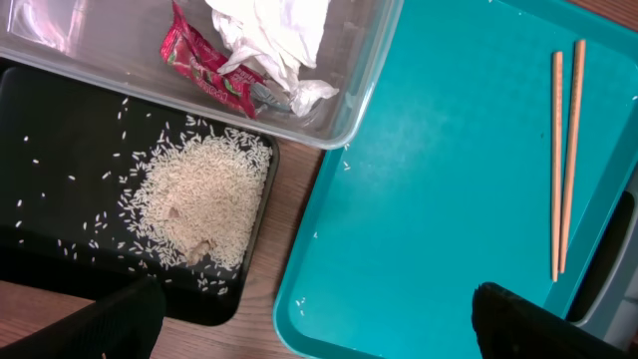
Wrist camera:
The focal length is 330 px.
Camera frame vertical offset sign from the tool axis for the red wrapper located at column 189, row 54 = Up
TCP approach offset of the teal tray located at column 426, row 220 = 212mm
the black tray located at column 61, row 111 approach depth from the jaw tips = 221mm
sideways offset of the teal tray located at column 426, row 220 from fingertips = 108mm to the right
gripper advance to level with the red wrapper located at column 189, row 54 = 199mm
